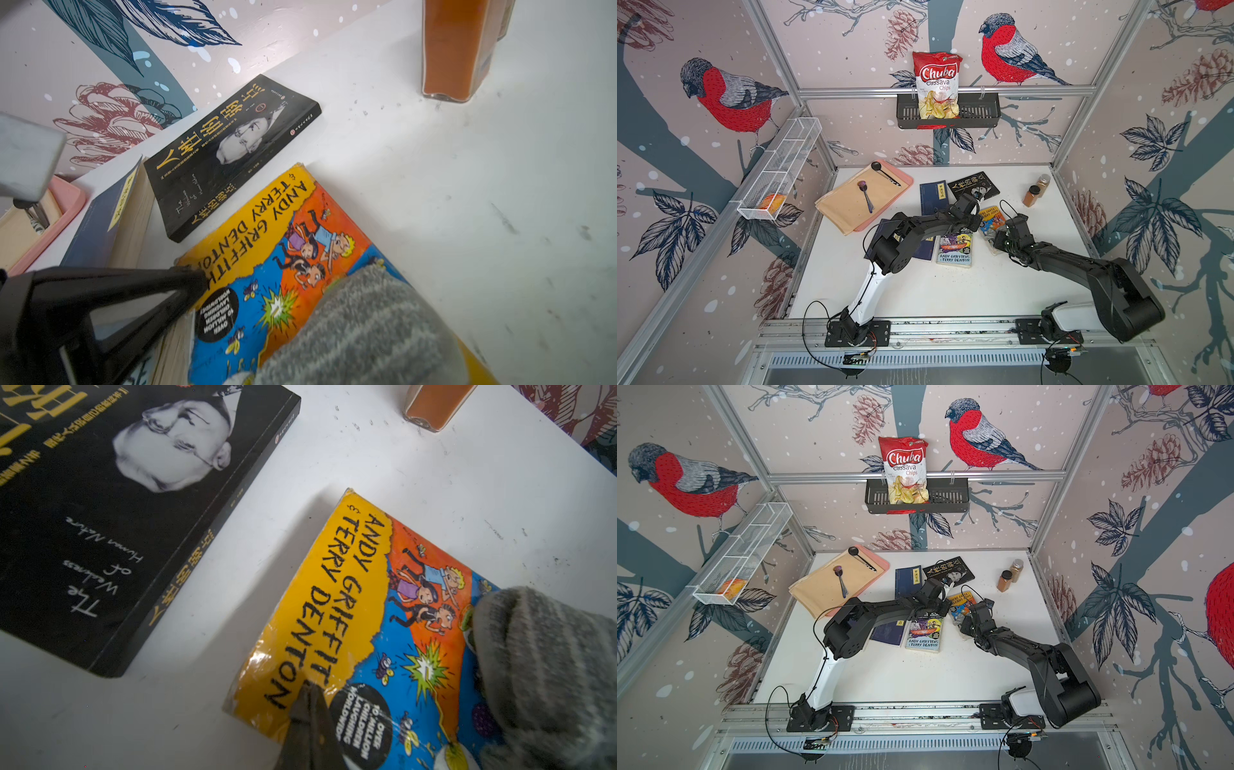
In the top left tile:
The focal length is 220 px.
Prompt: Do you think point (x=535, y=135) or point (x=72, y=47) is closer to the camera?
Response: point (x=535, y=135)

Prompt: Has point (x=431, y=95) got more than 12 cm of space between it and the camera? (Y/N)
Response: Y

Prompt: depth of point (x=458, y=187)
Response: about 13.8 cm

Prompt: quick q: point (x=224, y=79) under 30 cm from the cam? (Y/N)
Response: N

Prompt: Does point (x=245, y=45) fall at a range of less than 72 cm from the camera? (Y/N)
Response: Y

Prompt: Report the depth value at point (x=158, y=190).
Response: about 24.2 cm

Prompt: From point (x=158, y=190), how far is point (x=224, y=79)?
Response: about 26.1 cm

